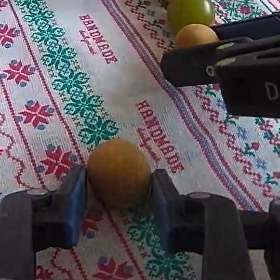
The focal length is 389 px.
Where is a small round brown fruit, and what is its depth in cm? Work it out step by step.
Pixel: (119, 173)
Edge pixels: (110, 139), (129, 208)
Size in pixels = √((129 − 110)² + (208 − 139)²) = 72 px
Physical size ≈ 2.9 cm
Depth = focal length × physical size / size in pixels = 389 × 2.9 / 72 = 15.7 cm
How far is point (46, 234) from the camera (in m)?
0.099
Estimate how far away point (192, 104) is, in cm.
19.6
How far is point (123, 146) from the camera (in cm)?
15.2
